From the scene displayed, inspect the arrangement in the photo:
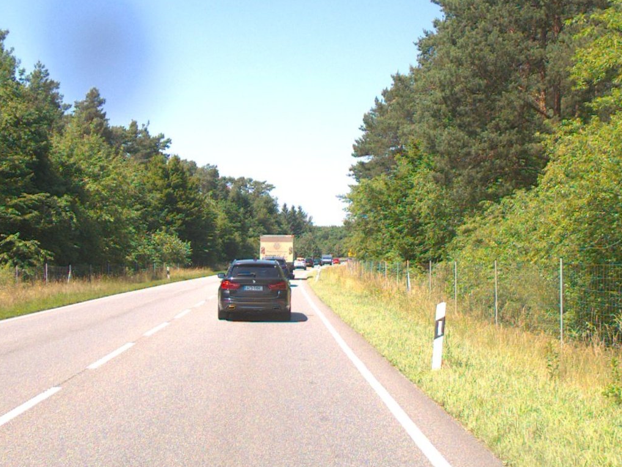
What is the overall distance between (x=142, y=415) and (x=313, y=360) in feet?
19.4

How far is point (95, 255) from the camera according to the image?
62.3m

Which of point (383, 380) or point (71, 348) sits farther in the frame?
point (71, 348)

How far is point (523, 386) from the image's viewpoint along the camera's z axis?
1142 centimetres

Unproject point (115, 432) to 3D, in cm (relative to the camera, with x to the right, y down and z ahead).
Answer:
(-172, 167, 862)

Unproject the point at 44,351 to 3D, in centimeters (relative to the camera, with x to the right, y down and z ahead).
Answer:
(-441, 185, 1616)

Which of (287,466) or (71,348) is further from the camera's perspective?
(71,348)

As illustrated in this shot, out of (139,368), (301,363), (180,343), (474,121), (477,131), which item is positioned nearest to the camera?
(139,368)

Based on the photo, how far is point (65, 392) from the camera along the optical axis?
11.1 meters

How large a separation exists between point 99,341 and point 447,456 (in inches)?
448

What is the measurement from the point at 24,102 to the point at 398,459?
51.4m

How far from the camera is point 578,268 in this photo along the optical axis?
25.0m

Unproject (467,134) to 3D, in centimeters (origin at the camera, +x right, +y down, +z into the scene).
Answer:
(662, -396, 4209)

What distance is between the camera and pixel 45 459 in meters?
7.41

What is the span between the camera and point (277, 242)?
73.7m

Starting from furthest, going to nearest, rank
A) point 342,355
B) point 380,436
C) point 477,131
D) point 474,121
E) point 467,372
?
point 477,131
point 474,121
point 342,355
point 467,372
point 380,436

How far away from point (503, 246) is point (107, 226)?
35.6 metres

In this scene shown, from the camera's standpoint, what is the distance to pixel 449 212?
50.6 meters

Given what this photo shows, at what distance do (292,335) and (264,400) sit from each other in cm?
927

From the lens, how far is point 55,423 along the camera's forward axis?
9002 millimetres

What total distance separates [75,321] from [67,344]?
6610 mm

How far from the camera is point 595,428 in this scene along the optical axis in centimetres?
856

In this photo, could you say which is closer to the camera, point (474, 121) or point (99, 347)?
point (99, 347)
